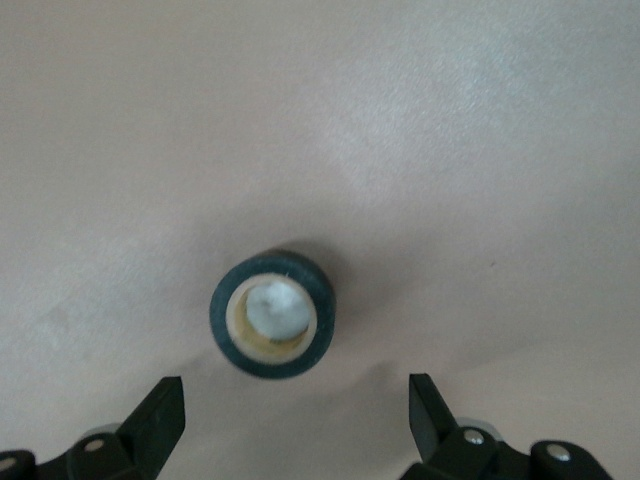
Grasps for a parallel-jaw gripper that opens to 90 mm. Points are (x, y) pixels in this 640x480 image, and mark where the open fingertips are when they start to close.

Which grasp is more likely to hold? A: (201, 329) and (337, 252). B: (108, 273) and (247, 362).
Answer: A

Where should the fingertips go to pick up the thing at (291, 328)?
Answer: [[205, 263], [349, 353]]

